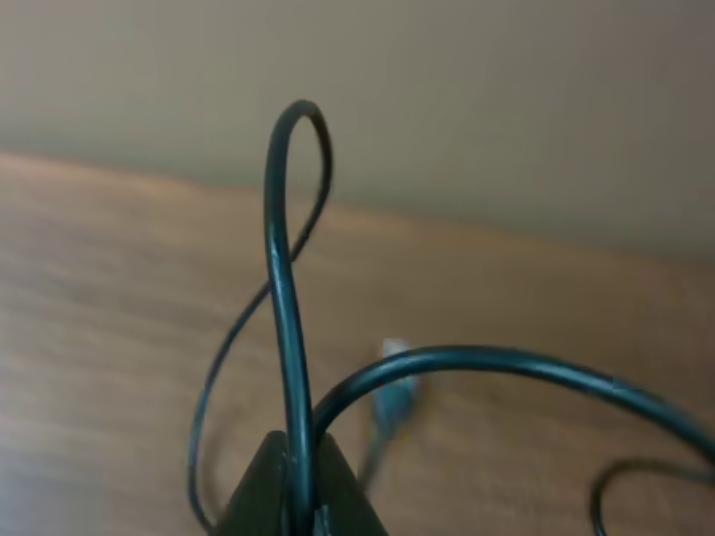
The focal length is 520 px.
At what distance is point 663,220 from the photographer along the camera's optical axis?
35.7 centimetres

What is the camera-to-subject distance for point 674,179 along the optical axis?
333mm

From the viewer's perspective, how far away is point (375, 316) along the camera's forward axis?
286 millimetres

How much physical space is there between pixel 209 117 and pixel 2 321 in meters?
0.161

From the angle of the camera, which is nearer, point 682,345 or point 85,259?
point 85,259

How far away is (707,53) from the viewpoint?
10.95 inches

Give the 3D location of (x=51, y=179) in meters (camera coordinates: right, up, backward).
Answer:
(-0.192, 0.056, -0.305)

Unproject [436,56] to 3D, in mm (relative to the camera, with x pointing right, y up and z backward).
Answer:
(41, 113, -280)

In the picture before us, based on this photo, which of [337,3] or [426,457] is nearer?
[426,457]

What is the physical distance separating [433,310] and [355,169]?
103 millimetres

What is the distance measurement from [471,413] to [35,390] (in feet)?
0.663

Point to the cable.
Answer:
(286, 254)

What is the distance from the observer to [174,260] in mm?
282

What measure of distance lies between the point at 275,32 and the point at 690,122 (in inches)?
9.21

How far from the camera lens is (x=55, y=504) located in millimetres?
186

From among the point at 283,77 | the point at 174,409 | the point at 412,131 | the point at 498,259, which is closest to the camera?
the point at 174,409

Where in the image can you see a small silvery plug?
(395, 404)

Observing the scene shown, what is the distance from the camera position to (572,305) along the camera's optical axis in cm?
32.5

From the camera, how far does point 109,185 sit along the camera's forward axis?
31.2 centimetres
